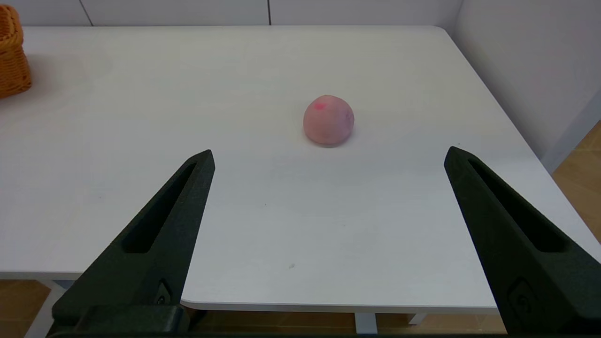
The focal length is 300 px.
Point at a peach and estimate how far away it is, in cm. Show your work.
Position in the image: (328, 120)
Endpoints: (304, 113), (353, 129)
Apparent size = sqrt((353 - 304)**2 + (129 - 113)**2) = 52 px
Physical size ~ 6.2 cm
Depth = focal length * physical size / apparent size = 300 * 6.2 / 52 = 35.8 cm
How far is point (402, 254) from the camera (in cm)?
26.4
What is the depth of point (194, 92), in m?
0.46
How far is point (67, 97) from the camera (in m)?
0.45
